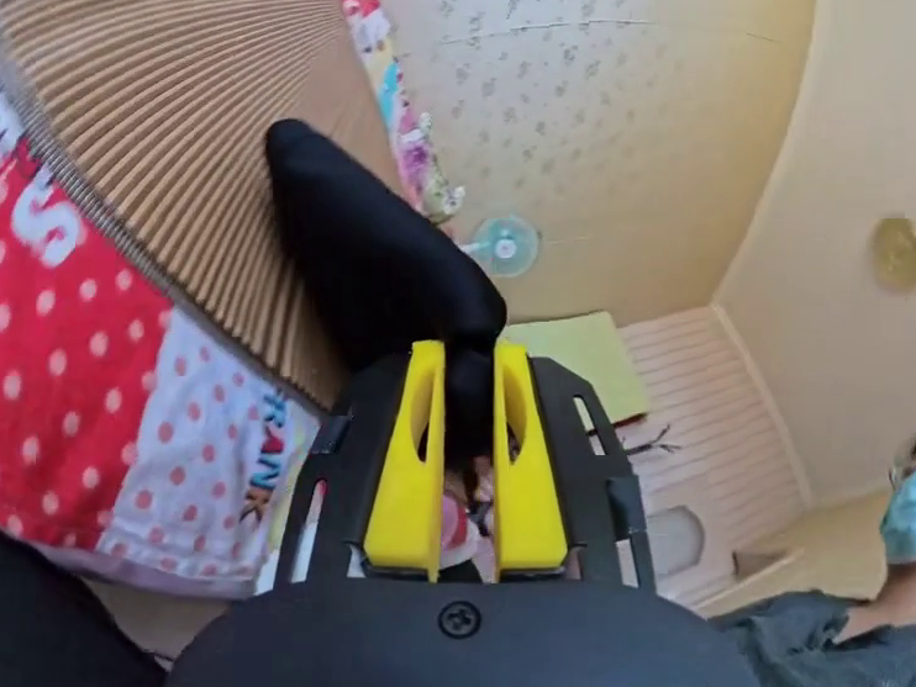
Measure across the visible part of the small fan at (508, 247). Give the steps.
True size ≈ 39.5 cm
Edge pixels: (481, 223), (530, 267)
Apparent size = √((530 − 481)² + (267 − 223)²) = 66 px
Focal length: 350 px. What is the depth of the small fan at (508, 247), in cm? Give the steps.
Distance from the camera = focal length × true size / apparent size = 350 × 39.5 / 66 = 209.5 cm
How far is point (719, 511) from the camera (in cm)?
241.4
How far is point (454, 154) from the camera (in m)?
1.821
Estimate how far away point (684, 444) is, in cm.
272.8
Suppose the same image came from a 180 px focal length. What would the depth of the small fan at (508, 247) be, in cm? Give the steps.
Distance from the camera = focal length × true size / apparent size = 180 × 39.5 / 66 = 107.7 cm
